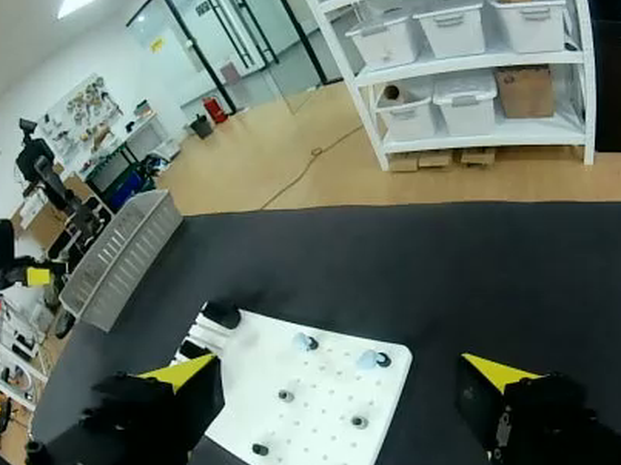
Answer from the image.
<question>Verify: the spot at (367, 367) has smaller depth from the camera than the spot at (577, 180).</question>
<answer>yes</answer>
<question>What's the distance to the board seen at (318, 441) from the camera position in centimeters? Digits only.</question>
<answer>24.1</answer>
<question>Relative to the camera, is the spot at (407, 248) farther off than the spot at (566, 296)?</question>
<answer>yes</answer>
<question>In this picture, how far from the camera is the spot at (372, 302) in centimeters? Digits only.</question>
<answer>33.0</answer>
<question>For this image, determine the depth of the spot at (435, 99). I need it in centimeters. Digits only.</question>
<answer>136.4</answer>
